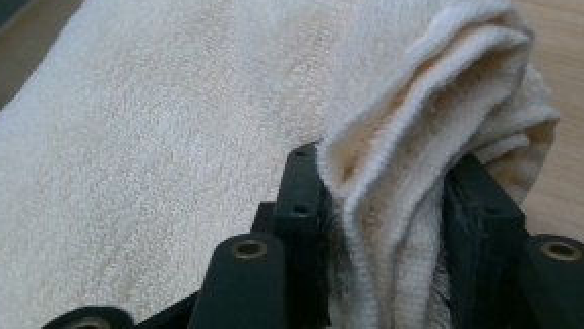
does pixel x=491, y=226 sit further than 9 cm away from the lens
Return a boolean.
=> false
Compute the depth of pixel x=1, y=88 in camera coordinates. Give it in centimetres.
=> Depth: 23 cm.
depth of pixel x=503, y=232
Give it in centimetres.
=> About 7 cm.
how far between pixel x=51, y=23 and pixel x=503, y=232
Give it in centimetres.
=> Around 24 cm.
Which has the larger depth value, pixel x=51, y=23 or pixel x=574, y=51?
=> Pixel x=51, y=23, it's more distant.
